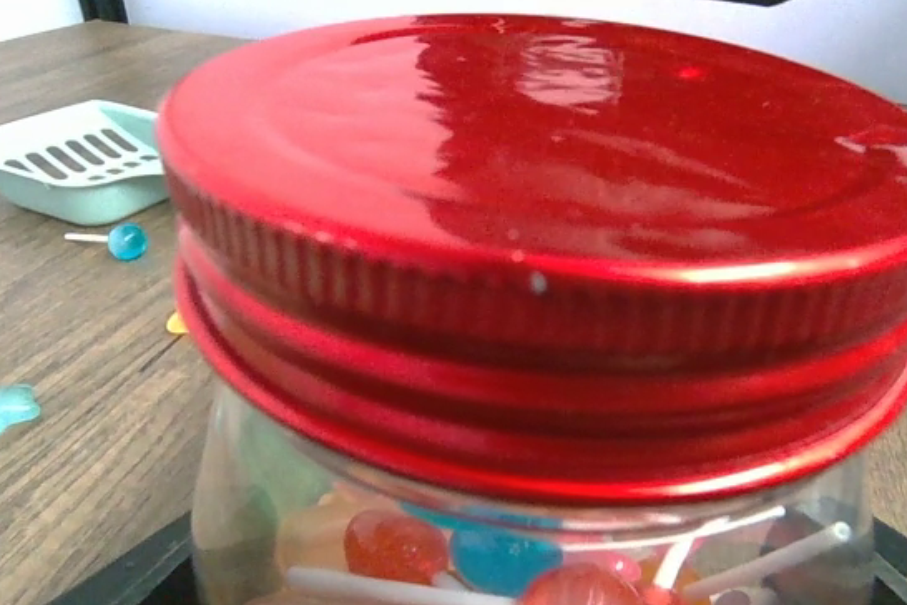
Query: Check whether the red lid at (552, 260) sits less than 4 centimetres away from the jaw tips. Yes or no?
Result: No
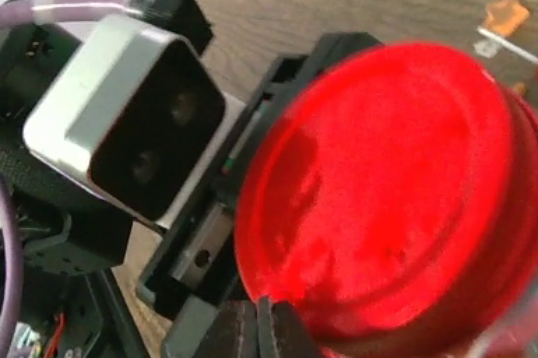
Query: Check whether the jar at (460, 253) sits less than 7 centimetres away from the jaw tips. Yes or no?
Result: Yes
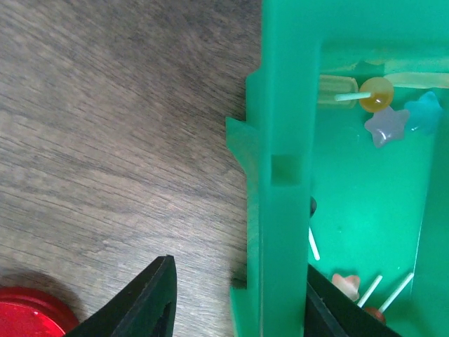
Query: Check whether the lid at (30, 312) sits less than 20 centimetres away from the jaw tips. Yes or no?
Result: Yes
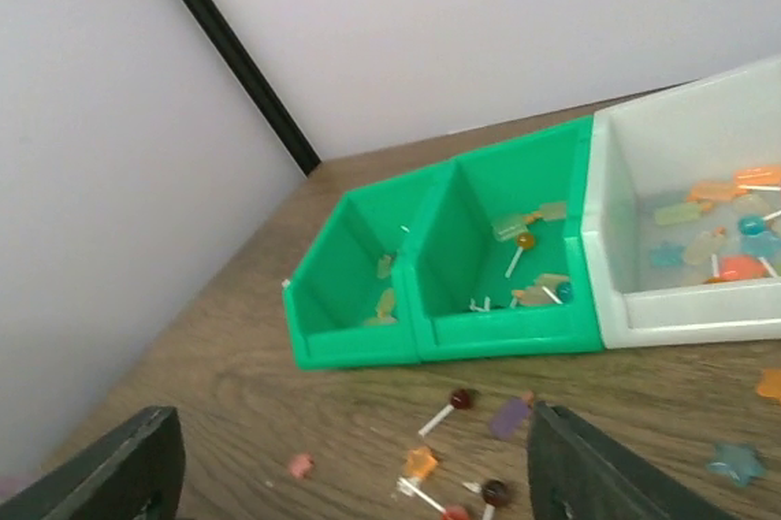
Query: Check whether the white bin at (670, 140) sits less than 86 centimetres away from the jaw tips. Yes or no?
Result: Yes
